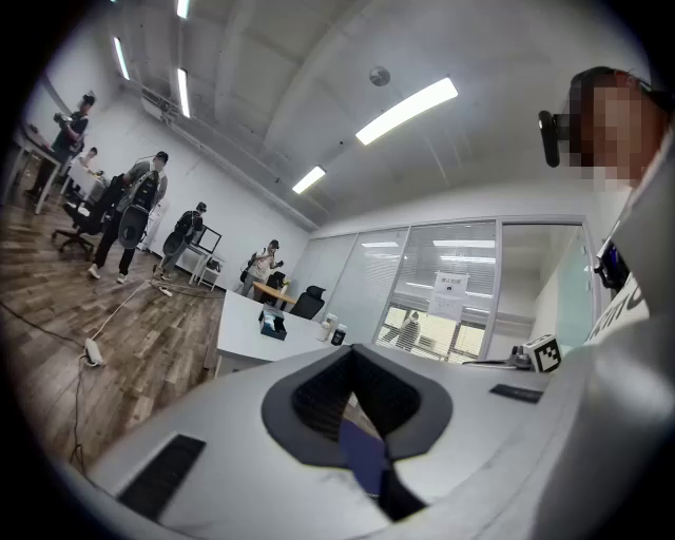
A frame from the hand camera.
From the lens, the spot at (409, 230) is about 2.13 metres away.
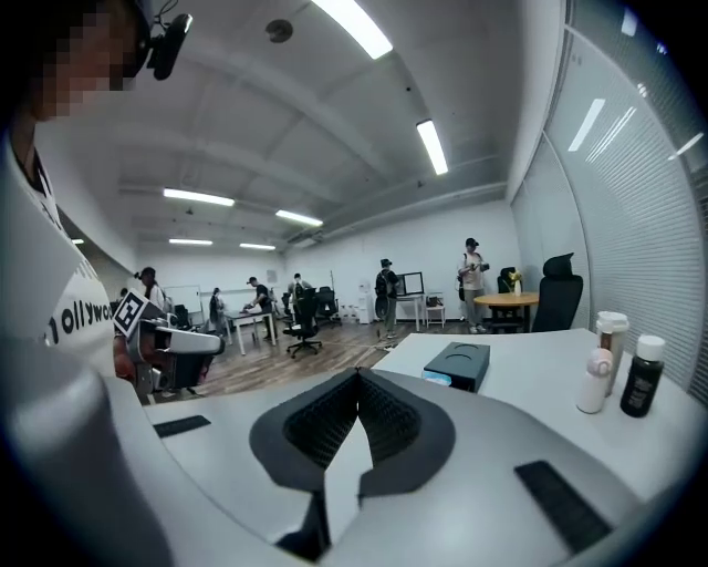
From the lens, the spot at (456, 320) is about 3.36 metres away.
